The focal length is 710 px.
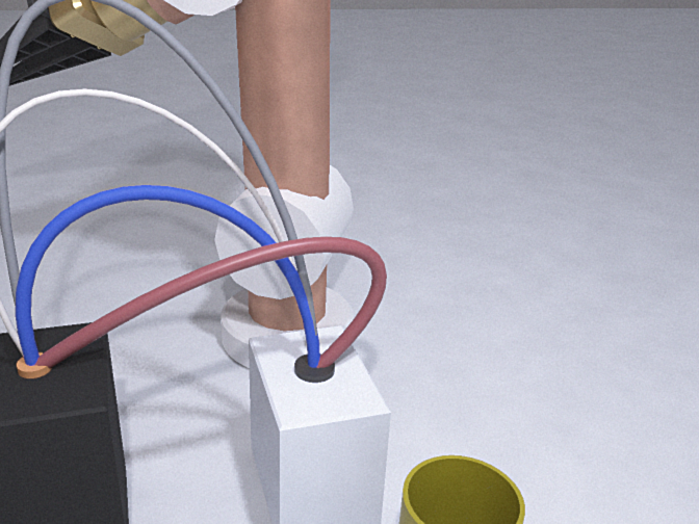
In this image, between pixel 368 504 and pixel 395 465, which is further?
pixel 395 465

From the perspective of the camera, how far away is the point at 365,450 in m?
0.472

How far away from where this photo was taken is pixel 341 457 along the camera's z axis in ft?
1.535

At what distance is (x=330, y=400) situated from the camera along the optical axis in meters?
0.467

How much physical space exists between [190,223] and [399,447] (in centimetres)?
50.4

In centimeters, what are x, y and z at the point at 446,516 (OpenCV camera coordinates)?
(6.3, 16.6, 46.6)

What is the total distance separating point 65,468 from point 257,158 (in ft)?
0.721

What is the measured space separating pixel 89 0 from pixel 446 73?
1.383 m

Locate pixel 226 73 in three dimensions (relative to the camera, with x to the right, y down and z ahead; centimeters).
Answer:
(-31.3, -47.9, 178.2)

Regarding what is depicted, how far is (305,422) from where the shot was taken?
0.447 meters

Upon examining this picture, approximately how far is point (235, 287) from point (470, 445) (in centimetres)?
34.2

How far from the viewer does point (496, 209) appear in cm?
105.7

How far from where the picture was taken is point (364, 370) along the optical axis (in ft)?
1.637

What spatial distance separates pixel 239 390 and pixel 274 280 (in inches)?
4.26

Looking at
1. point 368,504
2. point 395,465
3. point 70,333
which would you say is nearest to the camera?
point 70,333

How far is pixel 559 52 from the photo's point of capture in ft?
7.117

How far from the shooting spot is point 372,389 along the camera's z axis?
480mm

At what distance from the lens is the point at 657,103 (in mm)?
1655

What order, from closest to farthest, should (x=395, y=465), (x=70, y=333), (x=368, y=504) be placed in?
(x=70, y=333)
(x=368, y=504)
(x=395, y=465)

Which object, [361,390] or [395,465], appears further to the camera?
[395,465]

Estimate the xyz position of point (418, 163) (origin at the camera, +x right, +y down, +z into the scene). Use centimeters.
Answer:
(11.8, -16.9, 122.4)

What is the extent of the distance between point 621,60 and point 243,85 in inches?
70.35
